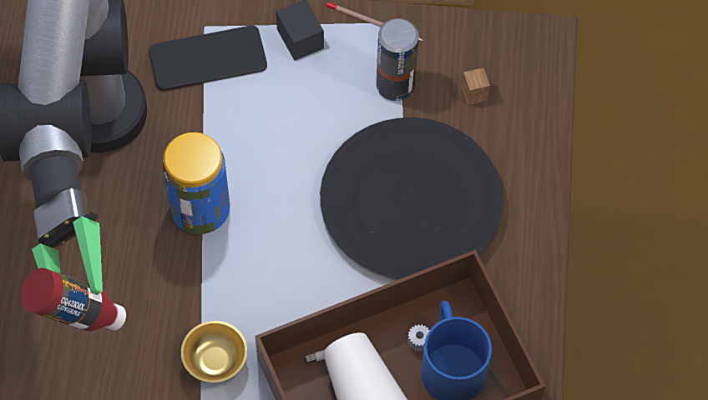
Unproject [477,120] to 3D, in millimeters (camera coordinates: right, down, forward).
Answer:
(168, -108, 2391)

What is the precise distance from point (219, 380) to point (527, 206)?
1.563ft

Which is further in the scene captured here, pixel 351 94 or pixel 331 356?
pixel 351 94

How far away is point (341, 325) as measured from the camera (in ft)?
7.338

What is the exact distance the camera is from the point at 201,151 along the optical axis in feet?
7.203

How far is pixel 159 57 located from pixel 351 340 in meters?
0.524

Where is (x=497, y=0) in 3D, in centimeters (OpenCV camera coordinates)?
(29.0, -40.5, 355.6)

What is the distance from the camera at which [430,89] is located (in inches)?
94.95

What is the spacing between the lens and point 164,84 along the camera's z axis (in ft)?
7.871

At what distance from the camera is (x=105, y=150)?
2.353 metres

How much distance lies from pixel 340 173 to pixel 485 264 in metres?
0.228

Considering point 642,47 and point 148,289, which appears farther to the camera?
point 642,47

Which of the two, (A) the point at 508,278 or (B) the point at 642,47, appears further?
(B) the point at 642,47

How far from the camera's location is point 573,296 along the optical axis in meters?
3.262

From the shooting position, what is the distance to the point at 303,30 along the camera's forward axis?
2.395 m

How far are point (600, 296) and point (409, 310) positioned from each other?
1.078m

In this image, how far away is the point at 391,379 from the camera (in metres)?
2.146
